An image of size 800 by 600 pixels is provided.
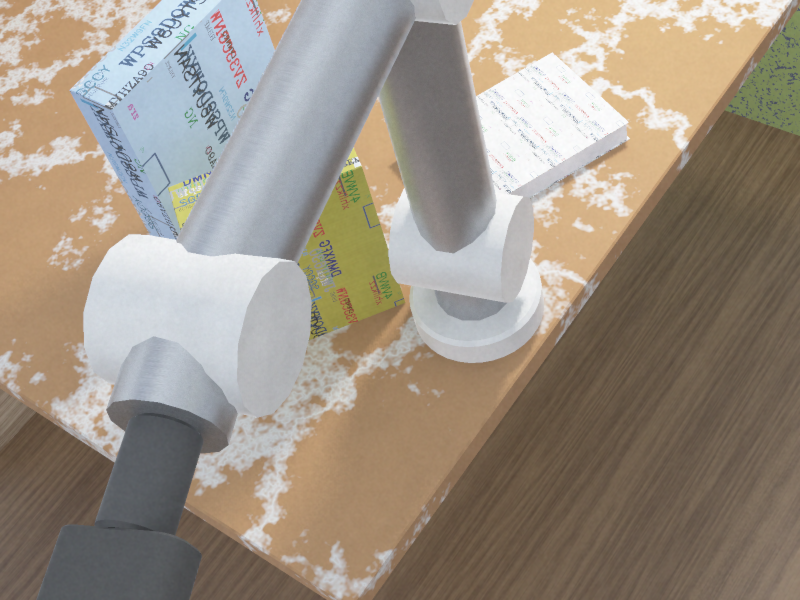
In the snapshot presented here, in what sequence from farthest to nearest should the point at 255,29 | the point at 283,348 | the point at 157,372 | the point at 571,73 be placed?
the point at 571,73
the point at 255,29
the point at 283,348
the point at 157,372

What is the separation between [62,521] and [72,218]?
2.309 ft

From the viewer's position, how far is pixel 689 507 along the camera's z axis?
1.735 m

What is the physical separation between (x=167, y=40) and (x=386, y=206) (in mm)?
312

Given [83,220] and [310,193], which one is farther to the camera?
[83,220]

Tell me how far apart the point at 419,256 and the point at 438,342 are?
0.351 feet

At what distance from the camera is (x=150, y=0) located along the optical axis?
1.579 metres

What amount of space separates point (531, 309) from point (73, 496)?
1.049 m

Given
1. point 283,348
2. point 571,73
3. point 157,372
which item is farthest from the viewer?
point 571,73

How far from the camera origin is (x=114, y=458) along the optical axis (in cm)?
119.8

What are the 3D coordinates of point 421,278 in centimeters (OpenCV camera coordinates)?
(1.9, -1.9, 110.1)

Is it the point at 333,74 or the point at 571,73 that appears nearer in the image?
the point at 333,74

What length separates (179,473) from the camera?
0.703 metres

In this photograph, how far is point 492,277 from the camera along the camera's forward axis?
1.067 metres

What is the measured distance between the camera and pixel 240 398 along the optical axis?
0.718 meters

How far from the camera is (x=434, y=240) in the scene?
1.066m

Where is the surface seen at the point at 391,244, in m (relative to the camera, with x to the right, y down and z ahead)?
(-0.007, -0.049, 1.093)

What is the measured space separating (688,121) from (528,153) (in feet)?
0.564

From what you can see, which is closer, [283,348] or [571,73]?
[283,348]

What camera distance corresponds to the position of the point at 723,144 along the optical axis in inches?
82.78

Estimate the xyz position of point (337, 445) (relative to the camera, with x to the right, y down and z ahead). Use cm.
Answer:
(-5.7, 13.3, 114.5)

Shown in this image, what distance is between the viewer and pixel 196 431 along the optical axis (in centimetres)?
71.9

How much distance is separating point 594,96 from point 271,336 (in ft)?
2.203
